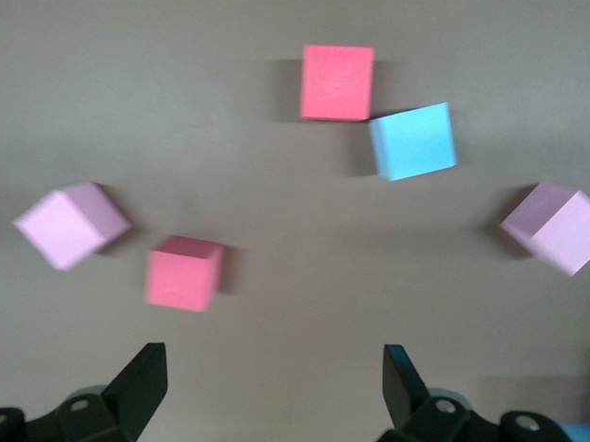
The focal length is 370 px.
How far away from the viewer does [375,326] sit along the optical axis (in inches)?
17.71

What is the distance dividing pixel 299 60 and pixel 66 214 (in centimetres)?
28.3

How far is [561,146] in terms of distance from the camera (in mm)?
394

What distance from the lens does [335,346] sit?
18.03 inches

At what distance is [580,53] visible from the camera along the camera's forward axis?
372 millimetres

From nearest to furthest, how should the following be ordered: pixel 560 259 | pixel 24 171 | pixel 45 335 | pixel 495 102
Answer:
1. pixel 560 259
2. pixel 495 102
3. pixel 24 171
4. pixel 45 335

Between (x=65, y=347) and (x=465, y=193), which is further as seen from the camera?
(x=65, y=347)

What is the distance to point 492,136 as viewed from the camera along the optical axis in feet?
1.291

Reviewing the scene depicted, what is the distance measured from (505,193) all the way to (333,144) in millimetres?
200

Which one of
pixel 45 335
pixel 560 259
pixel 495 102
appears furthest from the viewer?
pixel 45 335

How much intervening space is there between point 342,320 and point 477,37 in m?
0.342

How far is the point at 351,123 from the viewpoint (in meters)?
0.396

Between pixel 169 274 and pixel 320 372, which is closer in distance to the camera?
pixel 169 274

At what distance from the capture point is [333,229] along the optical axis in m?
0.423

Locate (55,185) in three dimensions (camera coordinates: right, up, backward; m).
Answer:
(-0.275, 0.041, -0.422)

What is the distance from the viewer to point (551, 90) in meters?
0.381

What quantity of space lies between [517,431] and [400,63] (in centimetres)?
36.5

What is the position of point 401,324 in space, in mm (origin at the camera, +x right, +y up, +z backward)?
(131, -128, -448)

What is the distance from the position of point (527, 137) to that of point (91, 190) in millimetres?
480

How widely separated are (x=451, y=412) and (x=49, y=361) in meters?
0.540

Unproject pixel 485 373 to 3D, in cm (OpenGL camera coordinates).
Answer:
(24.1, -19.4, -45.9)

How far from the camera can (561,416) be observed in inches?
18.50

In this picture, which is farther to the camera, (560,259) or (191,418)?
(191,418)
